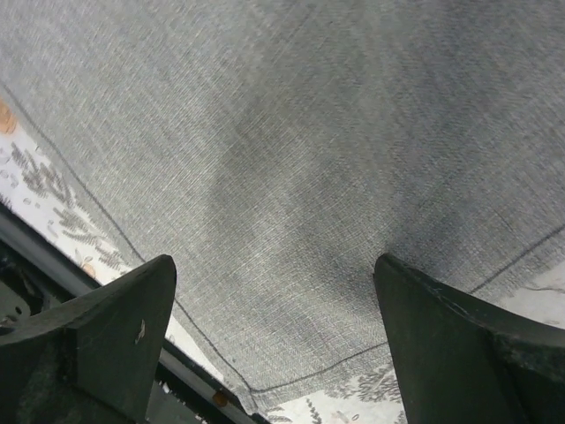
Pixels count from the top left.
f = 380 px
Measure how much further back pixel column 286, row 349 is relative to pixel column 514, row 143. 2.6 inches
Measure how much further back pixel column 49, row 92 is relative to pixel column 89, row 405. 4.3 inches
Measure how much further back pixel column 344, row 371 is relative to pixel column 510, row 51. 2.5 inches
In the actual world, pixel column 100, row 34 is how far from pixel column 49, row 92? 1.9 inches
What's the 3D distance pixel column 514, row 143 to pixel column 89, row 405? 5.4 inches
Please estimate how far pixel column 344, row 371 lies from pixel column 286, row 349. 1.2 inches
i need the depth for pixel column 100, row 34 6.6 inches
